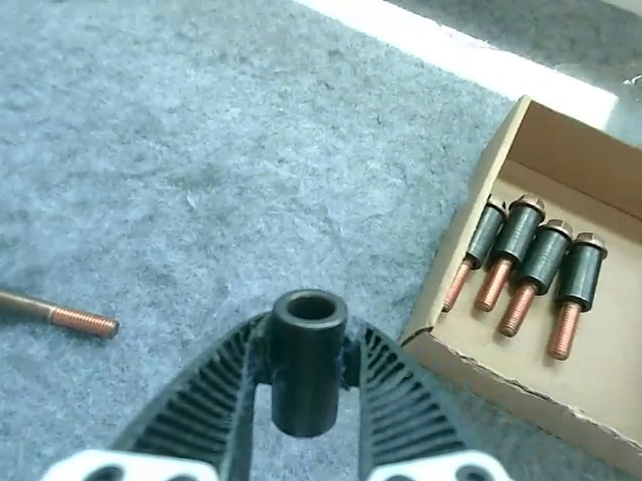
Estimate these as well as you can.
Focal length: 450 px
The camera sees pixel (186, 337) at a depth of 22.3 centimeters.
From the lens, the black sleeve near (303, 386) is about 11.7 centimeters away.
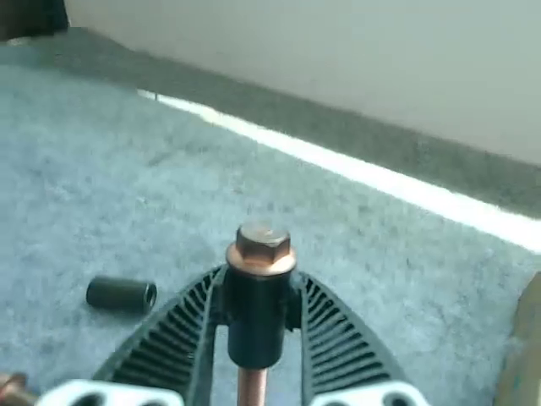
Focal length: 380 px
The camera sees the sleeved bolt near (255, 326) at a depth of 11.2 centimeters.
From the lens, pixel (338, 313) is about 10.1 centimeters away.
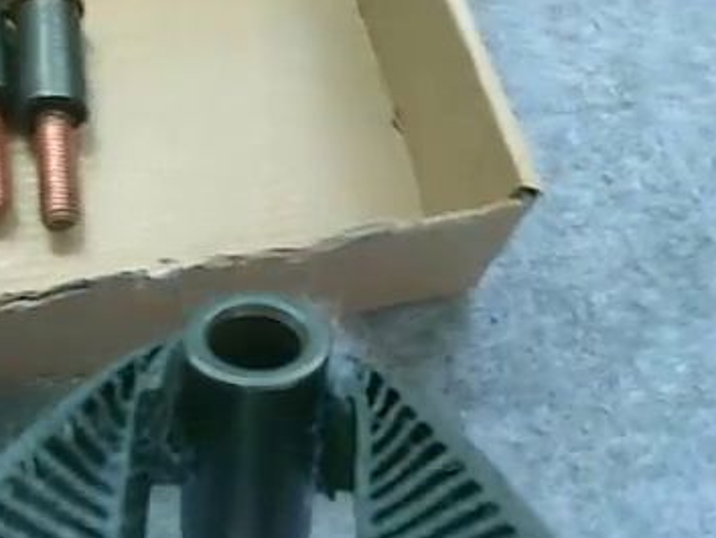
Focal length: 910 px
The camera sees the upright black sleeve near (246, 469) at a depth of 11.6 centimeters.
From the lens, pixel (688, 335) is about 24.5 centimeters away.
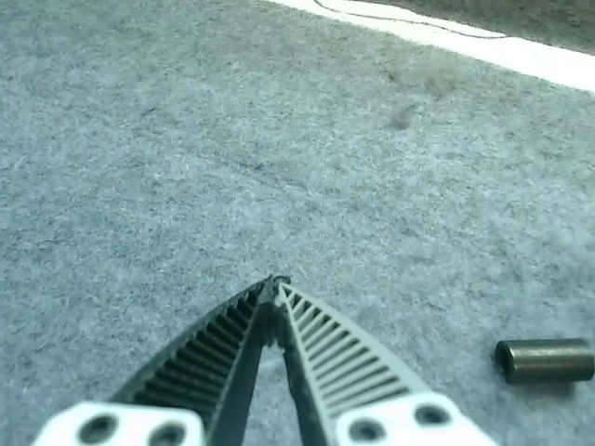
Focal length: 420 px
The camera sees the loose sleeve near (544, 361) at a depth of 17.5 centimeters.
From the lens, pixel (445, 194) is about 23.7 centimeters away.
